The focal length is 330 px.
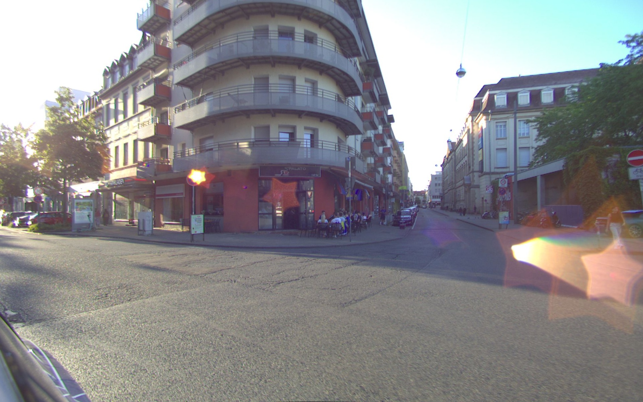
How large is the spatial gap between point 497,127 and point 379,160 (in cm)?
2914

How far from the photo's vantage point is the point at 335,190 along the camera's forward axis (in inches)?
884

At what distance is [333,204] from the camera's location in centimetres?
2218

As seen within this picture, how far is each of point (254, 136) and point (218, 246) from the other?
7.40 metres

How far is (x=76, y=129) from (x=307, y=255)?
24573mm

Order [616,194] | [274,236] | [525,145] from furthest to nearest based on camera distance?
[525,145]
[616,194]
[274,236]

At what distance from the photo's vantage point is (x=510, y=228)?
25488 millimetres

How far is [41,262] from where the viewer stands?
10009 mm

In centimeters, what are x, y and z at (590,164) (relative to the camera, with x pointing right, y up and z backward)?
(1662, 206, -2027)

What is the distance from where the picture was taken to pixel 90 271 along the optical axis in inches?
329

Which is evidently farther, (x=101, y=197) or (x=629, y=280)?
(x=101, y=197)

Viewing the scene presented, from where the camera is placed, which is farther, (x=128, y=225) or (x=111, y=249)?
(x=128, y=225)

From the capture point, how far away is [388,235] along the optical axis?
2183 centimetres

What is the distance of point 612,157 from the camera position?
65.7ft

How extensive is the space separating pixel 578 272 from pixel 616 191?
16.5 m

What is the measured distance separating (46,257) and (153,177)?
13.7m

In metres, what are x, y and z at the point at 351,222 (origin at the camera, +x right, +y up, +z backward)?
(1.93, -1.23, -18.22)

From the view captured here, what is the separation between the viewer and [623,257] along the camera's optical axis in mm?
11095

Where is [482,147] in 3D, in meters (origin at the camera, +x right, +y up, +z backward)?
(29.30, 8.94, -59.11)

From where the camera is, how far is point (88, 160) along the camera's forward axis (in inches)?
1066

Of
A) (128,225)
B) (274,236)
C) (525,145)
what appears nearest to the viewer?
(274,236)

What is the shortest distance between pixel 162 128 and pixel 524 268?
2378 cm

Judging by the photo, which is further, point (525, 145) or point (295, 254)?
point (525, 145)
